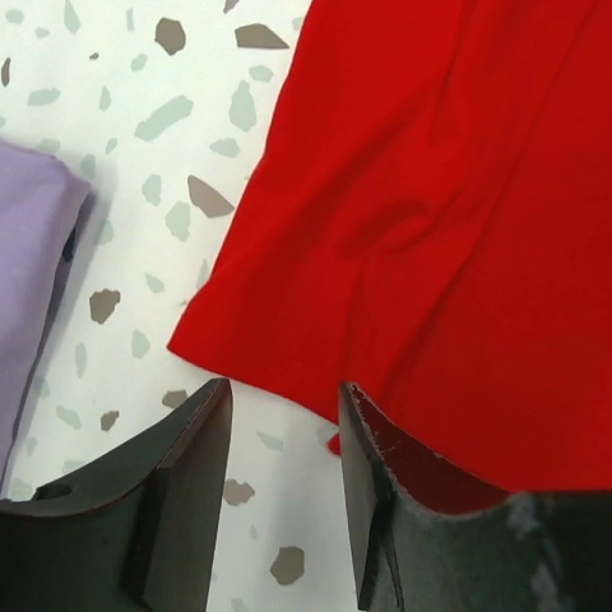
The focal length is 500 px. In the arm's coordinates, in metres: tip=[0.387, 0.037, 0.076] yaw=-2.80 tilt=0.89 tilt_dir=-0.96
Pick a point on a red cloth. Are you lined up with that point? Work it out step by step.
Red cloth: pixel (469, 236)
Spot straight below the gripper: (334, 370)
Offset right in the picture ≈ 0.053 m
Offset up in the picture ≈ 0.053 m
Picture right, in the arm's axes = (cos(yaw), sin(yaw)) = (cos(-2.80), sin(-2.80)) = (-0.942, -0.335)
Picture up, in the arm's axes = (-sin(yaw), cos(yaw)) = (0.335, -0.942)
Move = offset right × picture right + offset up × picture up = 0.053 × (-0.942, -0.335) + 0.053 × (0.335, -0.942) = (-0.032, -0.068) m
Target = tip + move = (0.387, 0.037) + (-0.032, -0.068) = (0.355, -0.031) m
Length of the move = √((-0.032)² + (-0.068)²) = 0.075 m
Lined up (within 0.02 m)? 0.075 ≥ 0.02, so no
